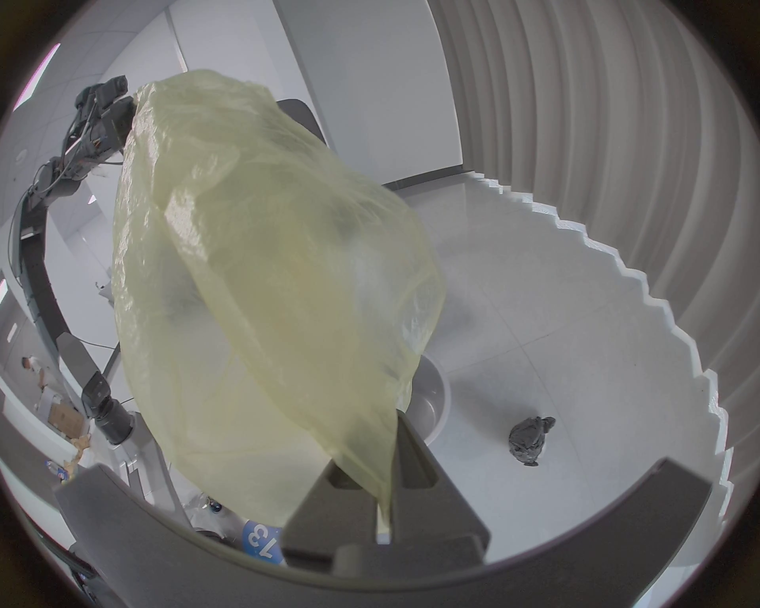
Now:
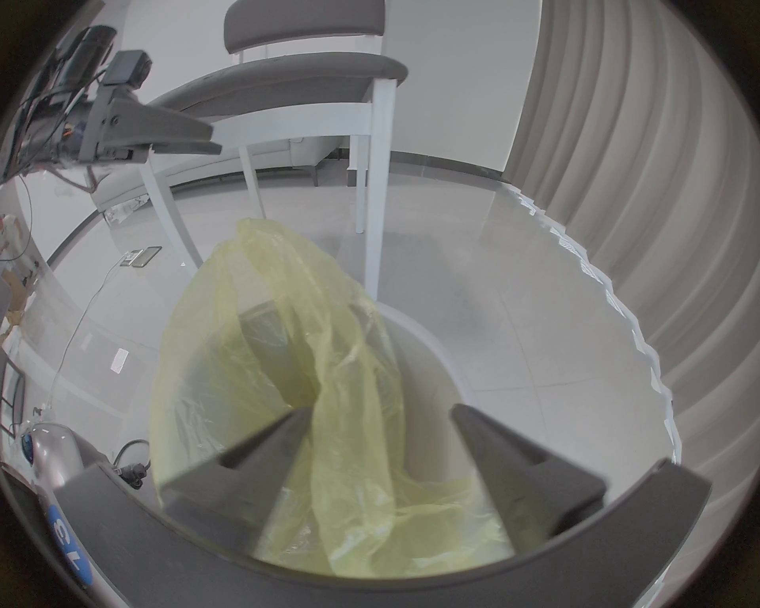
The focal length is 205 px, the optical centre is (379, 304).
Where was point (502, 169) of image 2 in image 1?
[461, 161]
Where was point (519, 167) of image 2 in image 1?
[474, 153]
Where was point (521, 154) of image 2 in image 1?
[471, 141]
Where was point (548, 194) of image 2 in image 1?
[507, 169]
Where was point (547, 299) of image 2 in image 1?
[525, 272]
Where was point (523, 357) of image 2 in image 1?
[511, 327]
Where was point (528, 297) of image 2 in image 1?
[508, 279]
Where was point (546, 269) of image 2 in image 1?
[521, 245]
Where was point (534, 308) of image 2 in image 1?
[515, 286]
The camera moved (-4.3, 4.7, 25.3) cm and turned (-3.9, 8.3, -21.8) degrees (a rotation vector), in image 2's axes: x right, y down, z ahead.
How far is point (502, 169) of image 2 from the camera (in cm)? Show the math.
In image 1: (461, 161)
Lens distortion: too large to triangulate
Estimated depth: about 146.0 cm
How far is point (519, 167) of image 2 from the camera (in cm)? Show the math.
In image 1: (474, 153)
Lens distortion: too large to triangulate
Estimated depth: about 127.0 cm
